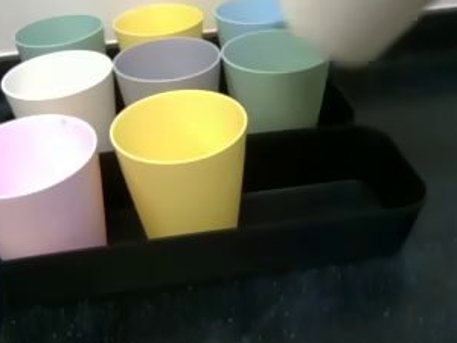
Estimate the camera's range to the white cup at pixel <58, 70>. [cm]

Maybe 37.7 centimetres.

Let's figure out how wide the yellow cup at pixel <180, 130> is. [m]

Something like 0.065 metres.

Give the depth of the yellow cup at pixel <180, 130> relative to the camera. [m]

About 0.309 metres from the camera.

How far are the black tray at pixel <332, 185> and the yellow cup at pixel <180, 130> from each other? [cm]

They're about 12.1 centimetres apart.

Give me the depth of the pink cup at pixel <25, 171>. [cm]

Depth: 29.6 centimetres.

